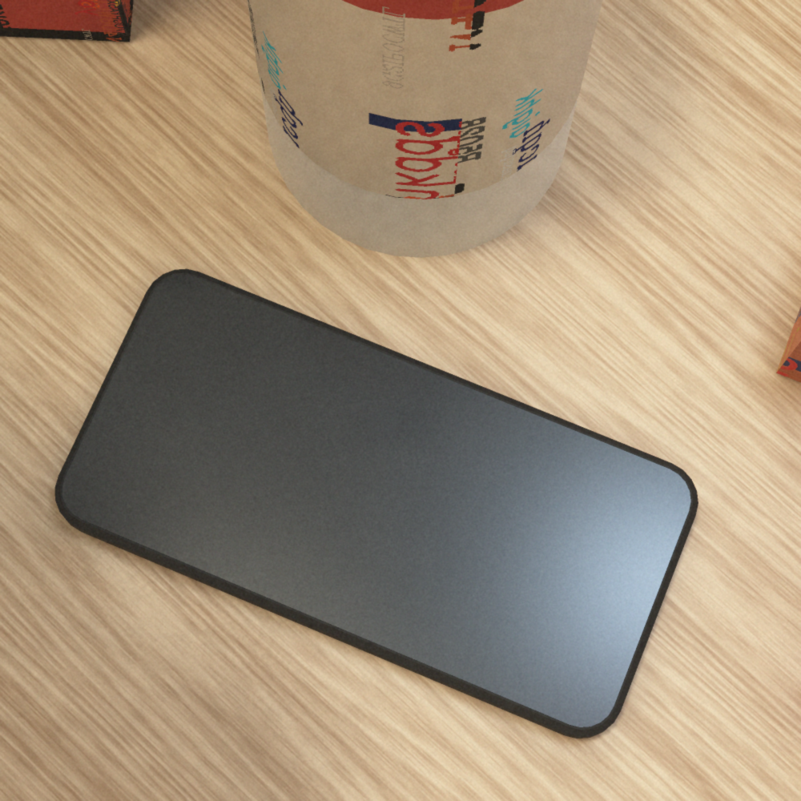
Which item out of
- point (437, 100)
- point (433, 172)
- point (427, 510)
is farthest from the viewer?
point (427, 510)

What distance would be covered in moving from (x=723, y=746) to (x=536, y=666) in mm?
47

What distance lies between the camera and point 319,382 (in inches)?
17.03

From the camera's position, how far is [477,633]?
1.371 feet

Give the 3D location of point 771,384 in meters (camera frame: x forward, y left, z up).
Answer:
(0.442, -0.090, 0.004)

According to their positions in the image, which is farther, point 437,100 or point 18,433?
point 18,433

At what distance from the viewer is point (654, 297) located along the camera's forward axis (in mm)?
447

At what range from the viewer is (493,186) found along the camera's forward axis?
0.413m

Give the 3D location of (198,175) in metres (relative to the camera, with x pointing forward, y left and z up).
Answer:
(0.454, 0.050, 0.056)

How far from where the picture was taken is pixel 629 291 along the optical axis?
44.8 centimetres

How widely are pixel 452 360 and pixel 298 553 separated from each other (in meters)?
0.061

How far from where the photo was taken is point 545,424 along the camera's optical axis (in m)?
0.431

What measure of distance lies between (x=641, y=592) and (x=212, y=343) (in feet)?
0.382

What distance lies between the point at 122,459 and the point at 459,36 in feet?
0.477

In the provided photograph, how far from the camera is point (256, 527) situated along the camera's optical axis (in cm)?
42.4

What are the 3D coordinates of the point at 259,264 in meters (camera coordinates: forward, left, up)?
(0.449, 0.034, 0.033)

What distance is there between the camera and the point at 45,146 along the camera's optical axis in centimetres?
45.6

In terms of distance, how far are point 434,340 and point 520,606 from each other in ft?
0.228

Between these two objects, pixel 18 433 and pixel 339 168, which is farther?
pixel 18 433

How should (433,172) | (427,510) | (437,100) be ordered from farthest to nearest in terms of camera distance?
(427,510), (433,172), (437,100)

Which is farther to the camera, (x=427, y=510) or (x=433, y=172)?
(x=427, y=510)

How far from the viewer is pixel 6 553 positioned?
43.0 centimetres

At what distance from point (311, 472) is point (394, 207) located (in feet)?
0.212
